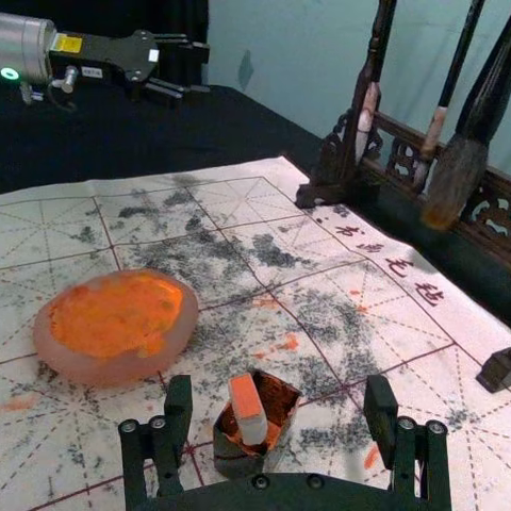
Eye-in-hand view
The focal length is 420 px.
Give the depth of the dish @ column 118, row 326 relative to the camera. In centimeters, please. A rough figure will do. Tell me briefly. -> The depth of the dish @ column 118, row 326 is 26 centimeters.
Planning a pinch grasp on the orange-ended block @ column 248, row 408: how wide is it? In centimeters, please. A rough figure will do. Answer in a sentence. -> To fit around the orange-ended block @ column 248, row 408, the fingers should spread 1 centimeter.
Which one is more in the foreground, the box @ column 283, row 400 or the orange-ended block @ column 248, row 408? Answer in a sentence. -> Of the box @ column 283, row 400 and the orange-ended block @ column 248, row 408, nearest the camera position is the orange-ended block.
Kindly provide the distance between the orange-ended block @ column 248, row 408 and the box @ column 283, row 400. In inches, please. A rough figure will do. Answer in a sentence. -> Measured in 3D, the distance from the orange-ended block @ column 248, row 408 to the box @ column 283, row 400 is 2 inches.
